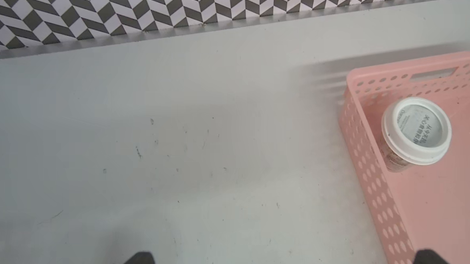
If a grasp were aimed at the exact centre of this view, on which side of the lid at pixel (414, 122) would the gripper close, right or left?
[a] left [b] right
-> a
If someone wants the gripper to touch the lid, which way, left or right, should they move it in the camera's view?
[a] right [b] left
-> a
